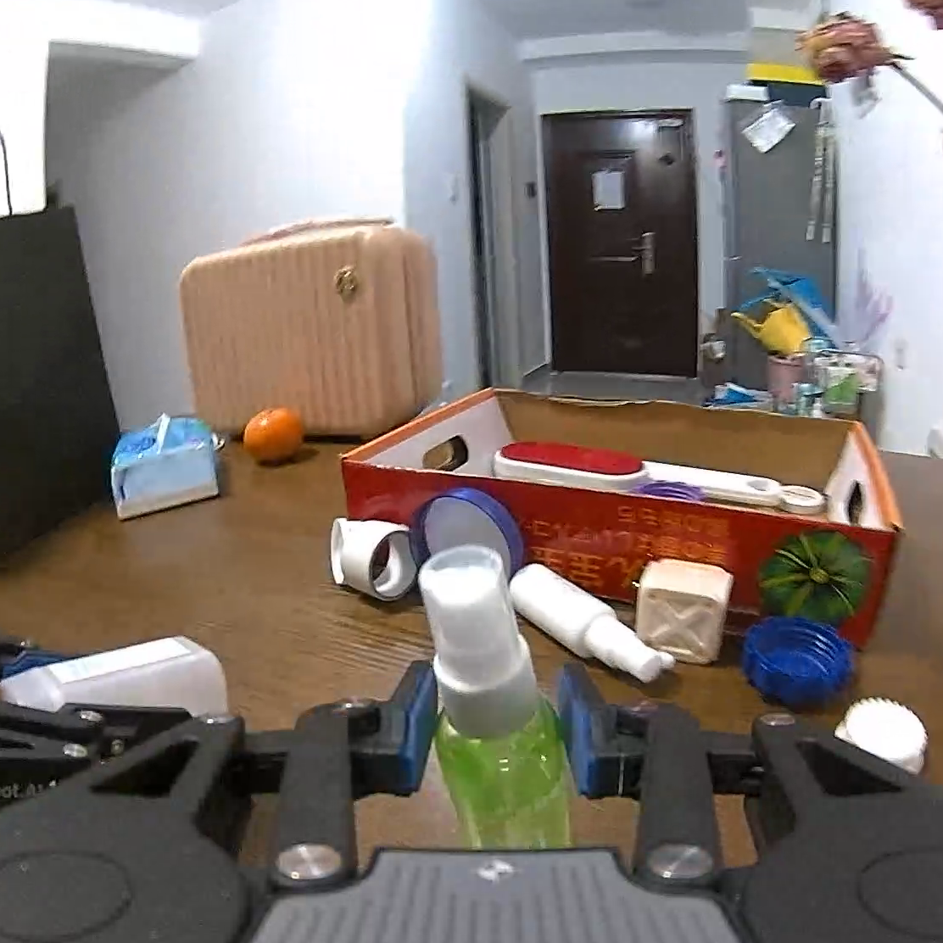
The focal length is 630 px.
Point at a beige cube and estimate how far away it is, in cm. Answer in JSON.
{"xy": [682, 599], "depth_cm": 28.7}
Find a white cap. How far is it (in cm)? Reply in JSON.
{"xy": [884, 729], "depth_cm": 21.6}
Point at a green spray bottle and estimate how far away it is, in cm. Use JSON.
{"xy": [498, 744], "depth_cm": 12.7}
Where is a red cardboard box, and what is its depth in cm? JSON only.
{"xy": [823, 568], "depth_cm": 28.2}
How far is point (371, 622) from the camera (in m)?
0.349
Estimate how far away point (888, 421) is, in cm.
170.0
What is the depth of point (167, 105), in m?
2.708
